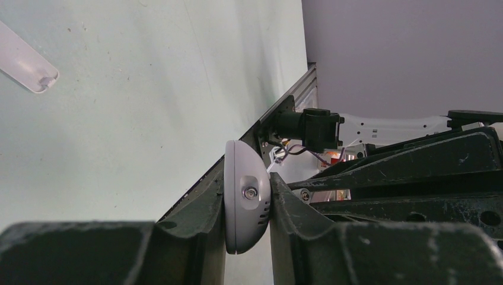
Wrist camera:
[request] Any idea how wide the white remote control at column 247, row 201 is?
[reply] 1.9 centimetres
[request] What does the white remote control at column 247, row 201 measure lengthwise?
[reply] 4.4 centimetres
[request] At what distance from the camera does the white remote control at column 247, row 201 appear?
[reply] 9.9 centimetres
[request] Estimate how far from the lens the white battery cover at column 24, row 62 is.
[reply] 20.1 centimetres
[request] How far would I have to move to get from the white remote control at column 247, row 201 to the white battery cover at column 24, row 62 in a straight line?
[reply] 22.4 centimetres
